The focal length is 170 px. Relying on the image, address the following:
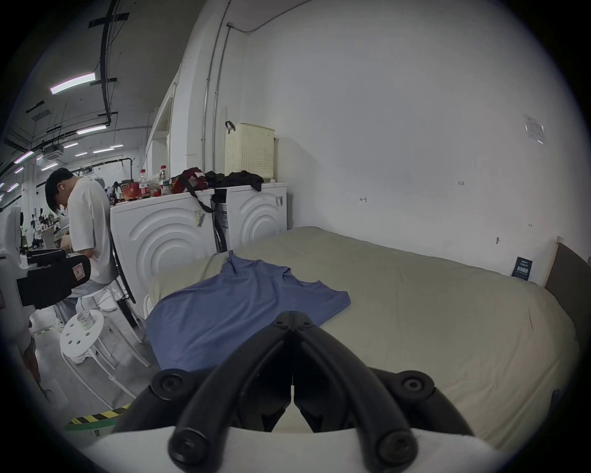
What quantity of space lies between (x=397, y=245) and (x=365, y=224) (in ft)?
0.89

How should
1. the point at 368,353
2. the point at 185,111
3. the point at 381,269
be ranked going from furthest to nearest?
the point at 185,111 > the point at 381,269 > the point at 368,353

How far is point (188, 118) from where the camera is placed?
50.64 inches

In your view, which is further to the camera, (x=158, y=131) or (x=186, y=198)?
(x=158, y=131)

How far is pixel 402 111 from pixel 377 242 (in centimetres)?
90.8

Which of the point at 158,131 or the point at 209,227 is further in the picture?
the point at 158,131

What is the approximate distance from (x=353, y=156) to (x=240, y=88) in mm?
1698

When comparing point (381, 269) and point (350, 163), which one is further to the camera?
point (350, 163)

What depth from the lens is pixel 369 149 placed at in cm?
100.5

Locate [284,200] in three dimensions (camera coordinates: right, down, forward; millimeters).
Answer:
(-86, -288, 1376)

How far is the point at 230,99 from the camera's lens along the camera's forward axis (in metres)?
1.52

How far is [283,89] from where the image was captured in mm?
1263

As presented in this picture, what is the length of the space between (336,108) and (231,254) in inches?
48.29

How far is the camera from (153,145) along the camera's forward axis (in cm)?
300.4

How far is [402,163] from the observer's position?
0.90m

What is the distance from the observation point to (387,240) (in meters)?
1.07

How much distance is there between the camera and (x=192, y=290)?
0.53 metres

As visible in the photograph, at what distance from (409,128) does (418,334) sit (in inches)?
43.31

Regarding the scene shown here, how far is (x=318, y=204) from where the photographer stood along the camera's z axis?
4.503ft

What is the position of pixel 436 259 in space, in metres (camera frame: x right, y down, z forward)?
(0.819, 0.130, 0.793)

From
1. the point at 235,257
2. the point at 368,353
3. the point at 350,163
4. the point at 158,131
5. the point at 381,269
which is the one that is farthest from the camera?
the point at 158,131

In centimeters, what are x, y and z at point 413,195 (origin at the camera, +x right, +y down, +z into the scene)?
(72.6, -25.5, 90.4)

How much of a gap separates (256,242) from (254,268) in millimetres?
307
